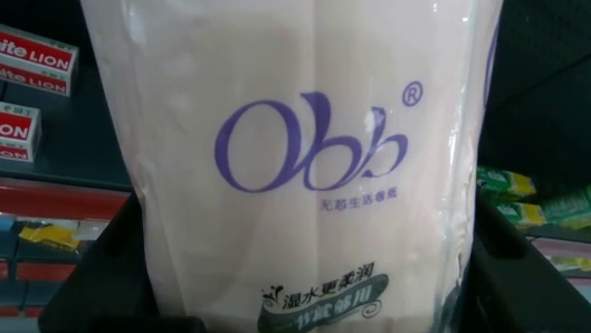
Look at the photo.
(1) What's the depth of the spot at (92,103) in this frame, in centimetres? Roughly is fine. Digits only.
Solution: 38
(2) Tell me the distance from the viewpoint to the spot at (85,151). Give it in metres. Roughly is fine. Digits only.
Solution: 0.36
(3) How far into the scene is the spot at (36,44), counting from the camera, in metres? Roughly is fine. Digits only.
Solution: 0.32
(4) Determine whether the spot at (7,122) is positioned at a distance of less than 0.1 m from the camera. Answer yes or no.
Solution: no
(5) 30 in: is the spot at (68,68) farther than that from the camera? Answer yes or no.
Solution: no
